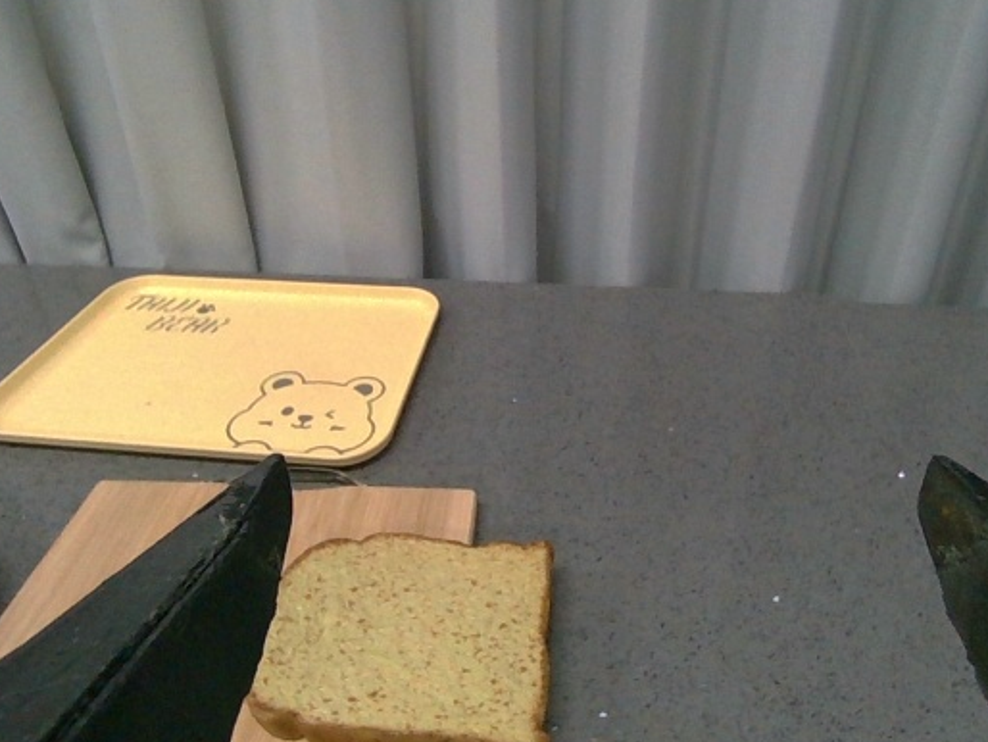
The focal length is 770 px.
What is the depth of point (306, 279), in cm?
74.8
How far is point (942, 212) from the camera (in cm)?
68.7
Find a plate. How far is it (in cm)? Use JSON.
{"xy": [223, 370], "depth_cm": 61.5}
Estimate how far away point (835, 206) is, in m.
0.73
